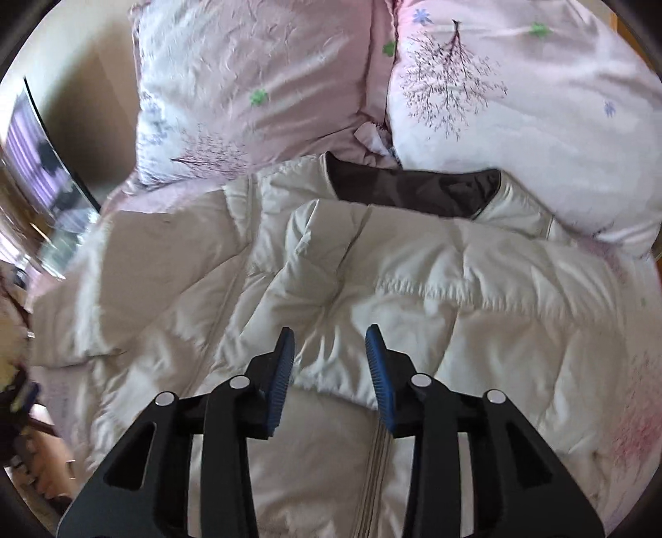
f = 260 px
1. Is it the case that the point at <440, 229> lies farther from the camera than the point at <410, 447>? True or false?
true
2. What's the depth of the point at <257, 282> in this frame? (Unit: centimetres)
21.9 cm
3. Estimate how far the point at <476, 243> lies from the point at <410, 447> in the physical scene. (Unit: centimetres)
15.9 cm
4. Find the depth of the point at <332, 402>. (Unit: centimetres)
15.4 cm
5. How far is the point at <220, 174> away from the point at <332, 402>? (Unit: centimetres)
32.4 cm
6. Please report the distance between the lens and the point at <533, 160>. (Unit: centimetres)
18.8 cm
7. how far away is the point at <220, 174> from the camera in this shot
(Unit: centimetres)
32.5 cm
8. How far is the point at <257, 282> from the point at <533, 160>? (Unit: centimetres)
31.2 cm
